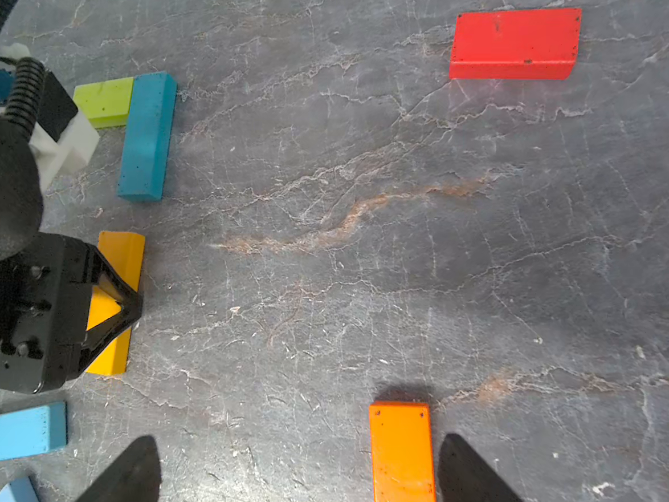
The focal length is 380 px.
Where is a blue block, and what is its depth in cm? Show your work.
Position in the image: (21, 433)
Edges: (8, 414), (17, 456)
Span in the image = sqrt((17 - 8)^2 + (456 - 414)^2) = 43 px
Actual span ≈ 2.9 cm
Depth = focal length * actual span / span in the image = 380 * 2.9 / 43 = 25.6 cm
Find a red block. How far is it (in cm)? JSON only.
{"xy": [523, 43], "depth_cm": 20.5}
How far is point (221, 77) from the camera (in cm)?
28.6
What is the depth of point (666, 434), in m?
0.168
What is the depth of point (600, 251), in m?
0.188
